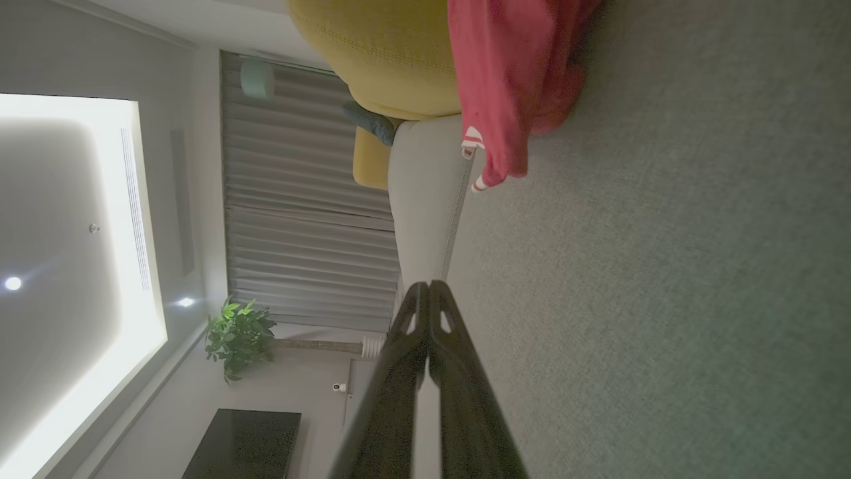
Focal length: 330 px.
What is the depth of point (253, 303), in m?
3.972
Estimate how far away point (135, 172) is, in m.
2.565
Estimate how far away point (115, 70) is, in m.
2.260
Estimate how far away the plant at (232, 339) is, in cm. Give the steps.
Physical span ≈ 68.5 cm
Edge pixels: (207, 355), (267, 318)
Apparent span = √((267 − 207)² + (355 − 318)²) = 70 px
Depth = focal length × physical span ÷ apparent span = 330 × 68.5 ÷ 70 = 322.9 cm
